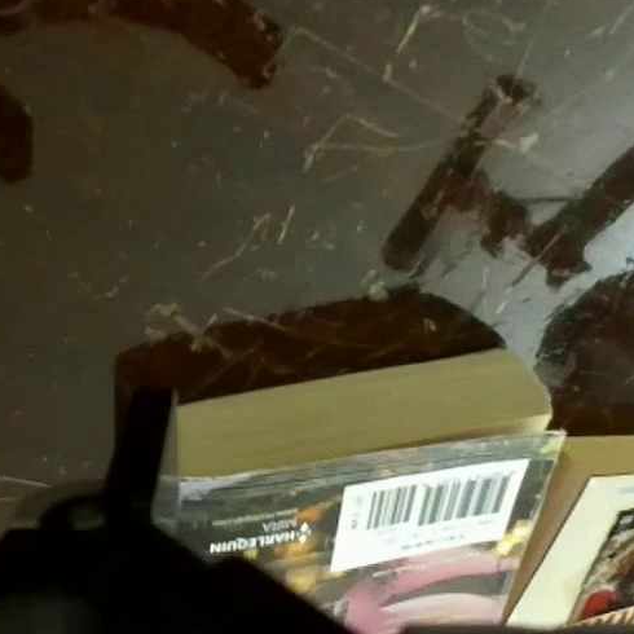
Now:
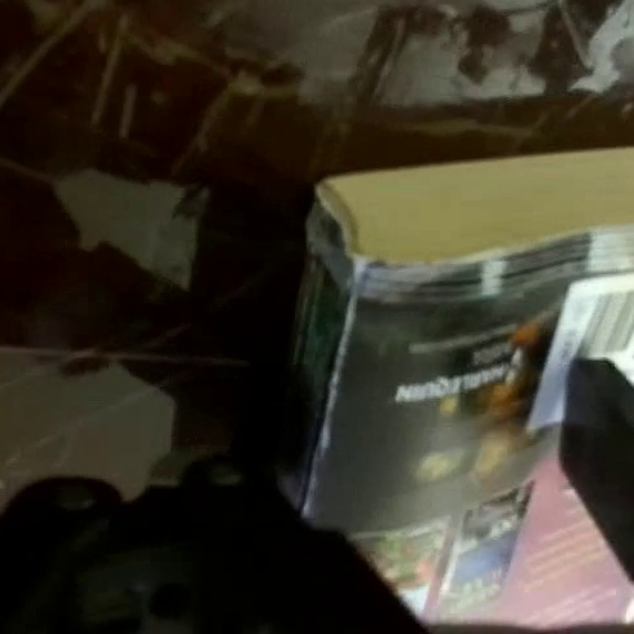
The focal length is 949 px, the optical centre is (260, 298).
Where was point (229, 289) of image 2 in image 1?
hidden
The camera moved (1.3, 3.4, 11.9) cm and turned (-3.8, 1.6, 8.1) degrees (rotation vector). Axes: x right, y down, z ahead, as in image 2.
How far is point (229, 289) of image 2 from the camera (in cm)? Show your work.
Match in image 1: hidden, so can't triangulate
Depth by eye ≈ 15.1 cm
